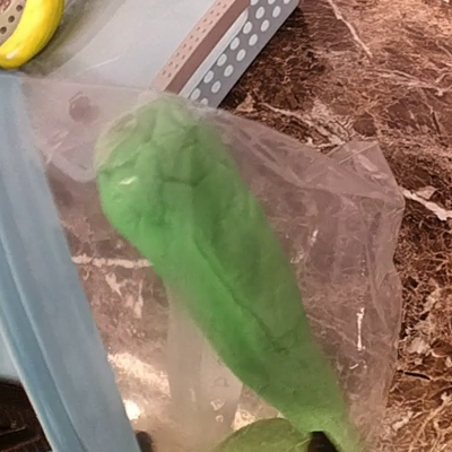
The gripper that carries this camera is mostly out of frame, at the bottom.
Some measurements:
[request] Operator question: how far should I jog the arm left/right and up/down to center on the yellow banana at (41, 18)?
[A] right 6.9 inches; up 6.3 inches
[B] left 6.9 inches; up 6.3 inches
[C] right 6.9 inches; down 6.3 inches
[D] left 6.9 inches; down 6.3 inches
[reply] [B]
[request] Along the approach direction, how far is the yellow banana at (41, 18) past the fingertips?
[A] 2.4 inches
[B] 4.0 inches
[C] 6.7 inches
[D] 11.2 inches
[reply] [D]
